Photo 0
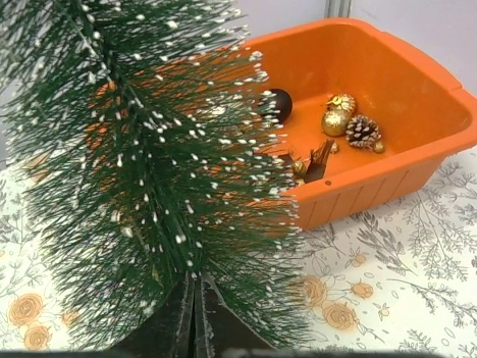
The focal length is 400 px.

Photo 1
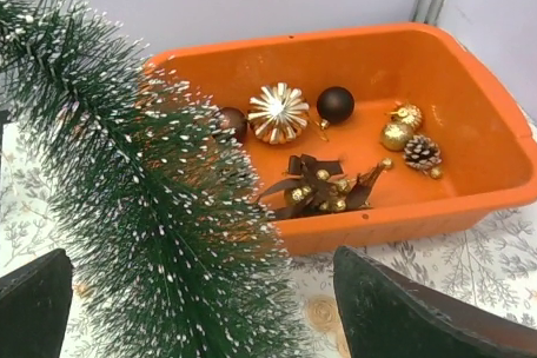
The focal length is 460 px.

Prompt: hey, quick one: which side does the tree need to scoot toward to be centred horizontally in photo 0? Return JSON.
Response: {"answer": "right"}

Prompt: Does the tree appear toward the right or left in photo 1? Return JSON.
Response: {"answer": "left"}

